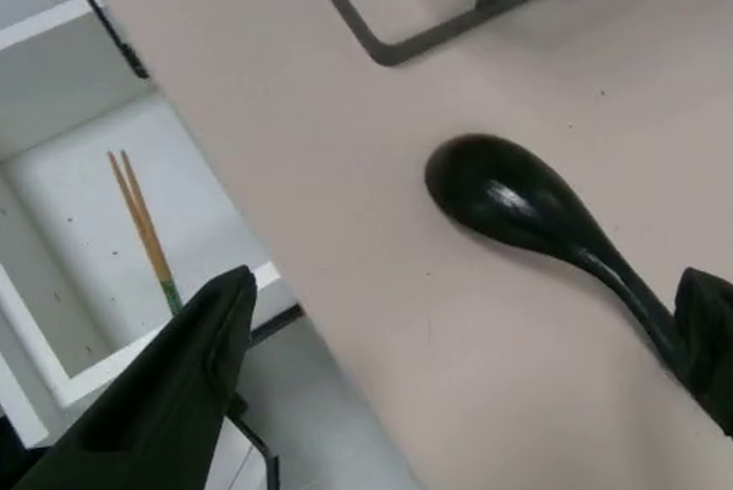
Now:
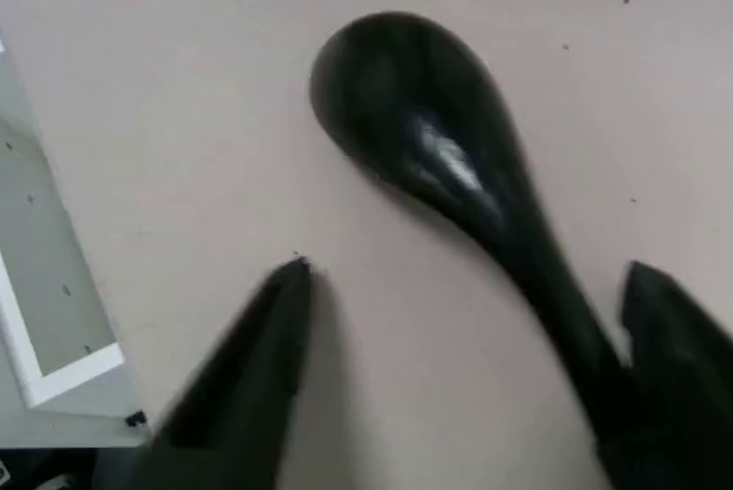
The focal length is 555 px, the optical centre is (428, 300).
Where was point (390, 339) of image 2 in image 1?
[495, 322]
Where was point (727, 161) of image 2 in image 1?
[670, 196]
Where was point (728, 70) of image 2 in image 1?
[666, 137]
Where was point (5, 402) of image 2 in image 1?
[43, 403]
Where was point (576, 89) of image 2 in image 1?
[581, 154]
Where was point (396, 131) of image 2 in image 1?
[500, 200]
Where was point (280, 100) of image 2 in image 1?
[401, 172]
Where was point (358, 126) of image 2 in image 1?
[473, 196]
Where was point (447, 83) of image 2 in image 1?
[525, 169]
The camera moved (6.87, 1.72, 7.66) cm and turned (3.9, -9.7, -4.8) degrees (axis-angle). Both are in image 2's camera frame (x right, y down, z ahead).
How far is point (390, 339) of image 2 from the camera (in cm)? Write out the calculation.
Match in image 1: (495, 322)
Lens distortion: small
Corrected for the turn = (495, 322) rotated by (-3.9, 9.7, 4.8) degrees = (590, 371)
Parallax in x = 590 - 390 = 200 px
Pixels from centre = 590 - 428 = 162 px
Depth = (focal length * move right - pixels from centre * move ahead) / parallax = (555 * 6.87 - 162 * 7.66) / 200 = (3812.85 - 1240.92) / 200 = 2571.93 / 200 = 12.9 cm
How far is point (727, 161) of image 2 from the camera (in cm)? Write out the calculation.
Match in image 1: (670, 196)
Lens distortion: small
Corrected for the turn = (670, 196) rotated by (-3.9, 9.7, 4.8) degrees = (796, 253)
Parallax in y = 253 - 161 = 92 px
Pixels from centre = 253 - 300 = -47 px
Depth = (focal length * move down - pixels from centre * move ahead) / parallax = (555 * 1.72 - (-47) * 7.66) / 92 = (954.6 - (-360.02)) / 92 = 1314.62 / 92 = 14.3 cm
